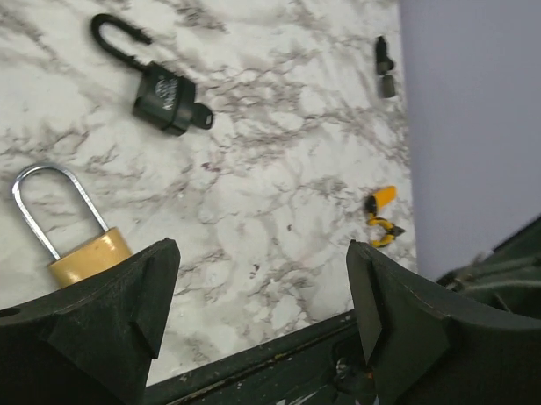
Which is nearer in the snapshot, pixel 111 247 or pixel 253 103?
pixel 111 247

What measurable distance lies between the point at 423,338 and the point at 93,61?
328 mm

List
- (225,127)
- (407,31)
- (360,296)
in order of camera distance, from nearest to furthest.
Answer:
(360,296) < (225,127) < (407,31)

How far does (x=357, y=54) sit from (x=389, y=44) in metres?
0.174

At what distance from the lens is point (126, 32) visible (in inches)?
12.62

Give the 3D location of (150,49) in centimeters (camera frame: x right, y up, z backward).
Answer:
(-11.7, 15.0, -33.8)

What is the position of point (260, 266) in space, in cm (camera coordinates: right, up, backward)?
(-1.2, -7.9, -42.2)

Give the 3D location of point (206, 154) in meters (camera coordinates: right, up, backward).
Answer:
(-0.069, 0.052, -0.378)

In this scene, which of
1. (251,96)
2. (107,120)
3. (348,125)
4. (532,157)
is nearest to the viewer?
(107,120)

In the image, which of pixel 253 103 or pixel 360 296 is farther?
pixel 253 103

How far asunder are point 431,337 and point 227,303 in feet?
1.093

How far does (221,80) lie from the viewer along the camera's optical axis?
40.3cm

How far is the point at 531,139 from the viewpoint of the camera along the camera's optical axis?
671 mm

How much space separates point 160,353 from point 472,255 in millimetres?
686

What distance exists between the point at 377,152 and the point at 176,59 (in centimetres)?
45.0

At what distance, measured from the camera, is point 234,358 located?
385mm

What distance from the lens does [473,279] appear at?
20.5 cm

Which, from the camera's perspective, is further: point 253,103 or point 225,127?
point 253,103

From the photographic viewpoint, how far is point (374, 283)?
4.36 inches

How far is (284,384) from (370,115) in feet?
1.651

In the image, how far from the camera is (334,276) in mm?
537

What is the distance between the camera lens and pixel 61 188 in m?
0.272

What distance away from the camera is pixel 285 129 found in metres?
0.480
